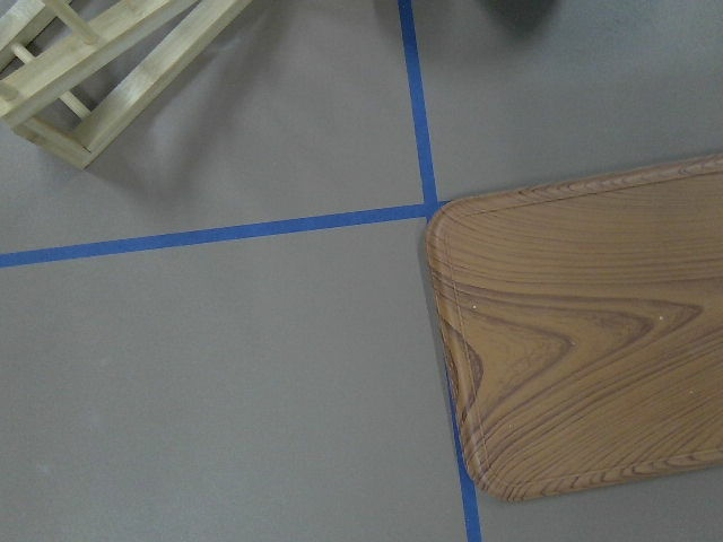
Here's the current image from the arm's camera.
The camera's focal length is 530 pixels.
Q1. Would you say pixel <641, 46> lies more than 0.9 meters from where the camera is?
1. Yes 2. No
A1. 2.

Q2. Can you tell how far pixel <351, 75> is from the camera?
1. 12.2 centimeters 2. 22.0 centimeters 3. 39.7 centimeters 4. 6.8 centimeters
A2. 3.

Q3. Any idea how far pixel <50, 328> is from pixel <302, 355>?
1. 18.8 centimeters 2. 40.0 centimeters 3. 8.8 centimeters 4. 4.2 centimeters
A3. 1.

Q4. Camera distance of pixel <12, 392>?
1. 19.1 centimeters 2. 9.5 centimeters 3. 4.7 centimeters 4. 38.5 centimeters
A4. 4.

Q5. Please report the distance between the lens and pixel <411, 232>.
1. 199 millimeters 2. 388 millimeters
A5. 2.

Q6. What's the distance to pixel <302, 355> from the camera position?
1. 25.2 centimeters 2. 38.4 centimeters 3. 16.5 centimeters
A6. 2.

